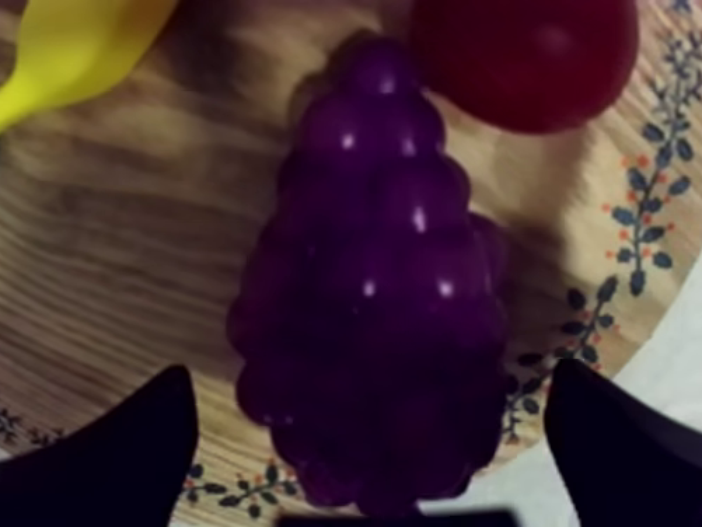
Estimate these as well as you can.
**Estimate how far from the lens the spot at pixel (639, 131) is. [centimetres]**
13.4 cm

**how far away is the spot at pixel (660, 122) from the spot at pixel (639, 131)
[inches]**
0.3 in

